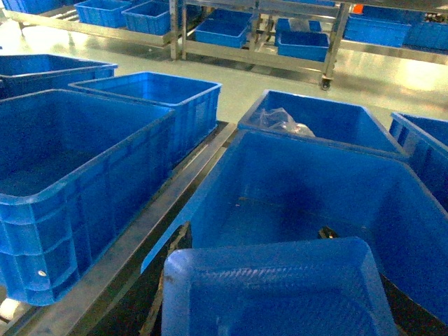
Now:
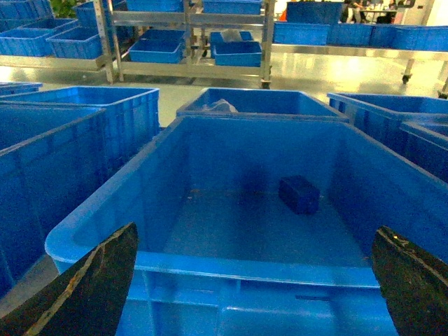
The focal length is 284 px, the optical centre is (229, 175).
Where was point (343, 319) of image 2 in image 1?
out of view
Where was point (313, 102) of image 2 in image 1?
[375, 126]
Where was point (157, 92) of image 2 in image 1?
[219, 88]
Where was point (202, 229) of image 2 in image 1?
[246, 241]
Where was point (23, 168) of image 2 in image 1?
[109, 170]
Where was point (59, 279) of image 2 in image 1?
on the gripper
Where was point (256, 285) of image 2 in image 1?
out of view
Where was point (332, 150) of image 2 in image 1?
[385, 186]
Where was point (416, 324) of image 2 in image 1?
on the gripper
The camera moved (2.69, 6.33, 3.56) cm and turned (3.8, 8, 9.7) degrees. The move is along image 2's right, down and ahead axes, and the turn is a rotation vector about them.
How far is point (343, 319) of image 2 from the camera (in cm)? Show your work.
In image 1: out of view, so can't triangulate
Estimated depth ≈ 15.9 cm
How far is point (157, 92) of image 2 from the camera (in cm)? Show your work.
In image 1: (219, 88)
Lens distortion: small
With the camera's turn undone = (219, 88) rotated by (-3.8, -8, -9.7) degrees = (166, 113)
Parallax in y = 113 − 92 = 21 px
Pixels from centre = 113 − 175 = -62 px
Depth = (focal length × move down − pixels from centre × move ahead) ÷ parallax = (284 × 6.33 − (-62) × 3.56) ÷ 21 = (1797.72 − (-220.72)) ÷ 21 = 2018.44 ÷ 21 = 96.1 cm
